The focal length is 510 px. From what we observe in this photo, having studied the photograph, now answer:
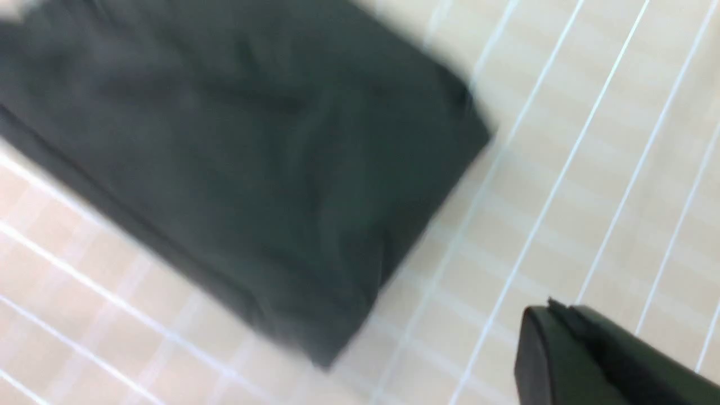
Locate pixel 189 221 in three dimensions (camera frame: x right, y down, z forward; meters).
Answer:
(-0.124, 0.007, 0.351)

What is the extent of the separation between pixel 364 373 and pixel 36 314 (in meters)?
0.236

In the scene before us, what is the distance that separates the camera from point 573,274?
0.366m

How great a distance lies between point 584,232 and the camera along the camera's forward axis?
1.227 ft

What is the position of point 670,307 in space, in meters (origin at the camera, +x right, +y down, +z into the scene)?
(0.212, 0.068, 0.361)

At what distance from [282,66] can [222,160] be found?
83 mm

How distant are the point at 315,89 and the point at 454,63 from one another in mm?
117

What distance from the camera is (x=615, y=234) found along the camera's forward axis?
0.374 meters

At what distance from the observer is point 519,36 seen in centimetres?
41.0

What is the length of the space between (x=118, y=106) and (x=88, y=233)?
9.7 centimetres

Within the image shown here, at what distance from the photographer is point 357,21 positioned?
1.280ft

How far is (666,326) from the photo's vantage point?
357 millimetres

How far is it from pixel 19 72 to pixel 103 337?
202 mm

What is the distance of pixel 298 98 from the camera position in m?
0.366

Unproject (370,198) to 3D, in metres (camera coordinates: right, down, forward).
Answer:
(0.001, -0.009, 0.346)

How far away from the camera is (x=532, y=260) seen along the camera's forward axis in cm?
37.0

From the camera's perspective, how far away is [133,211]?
1.185ft

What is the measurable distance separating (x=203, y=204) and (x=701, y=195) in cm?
36.3
